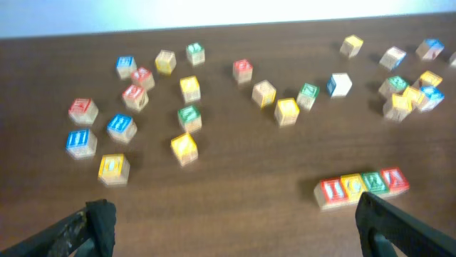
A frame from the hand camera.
<question>What left-right shift would put the TCP in line with the wooden letter block at x=81, y=142? Reply in plain English.</question>
<answer>22.1 centimetres left to line up with the wooden letter block at x=81, y=142.</answer>
<question>Advance the TCP 40 centimetres along its approach direction: would it remain short of the wooden letter block at x=81, y=142? Reply YES or NO.</question>
<answer>NO.</answer>
<question>How far must you still advance to be level with the yellow block at x=353, y=185? Reply in plain English.</question>
<answer>About 18.1 centimetres.</answer>
<question>left or right to line up w/ the yellow block at x=353, y=185? Reply in plain English.</question>
<answer>Right!</answer>
